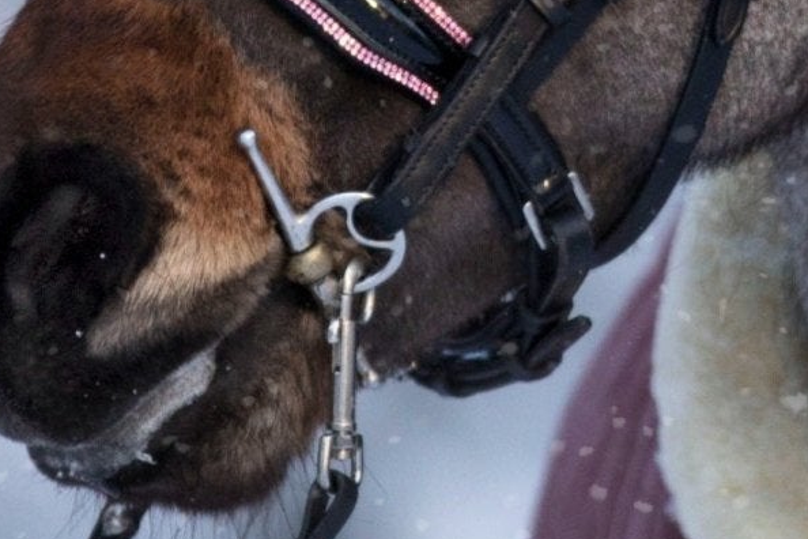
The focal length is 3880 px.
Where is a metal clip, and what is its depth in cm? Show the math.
Pixel: (344, 381)
Endpoints: (328, 483), (352, 259)
Size in pixels = sqrt((352 - 328)**2 + (483 - 259)**2) = 225 px
Physical size ~ 6.7 cm
Distance from the camera = focal length * physical size / size in pixels = 3880 * 6.7 / 225 = 115.5 cm
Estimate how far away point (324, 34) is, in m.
1.134
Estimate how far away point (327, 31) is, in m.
1.130
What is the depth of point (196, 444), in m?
1.153
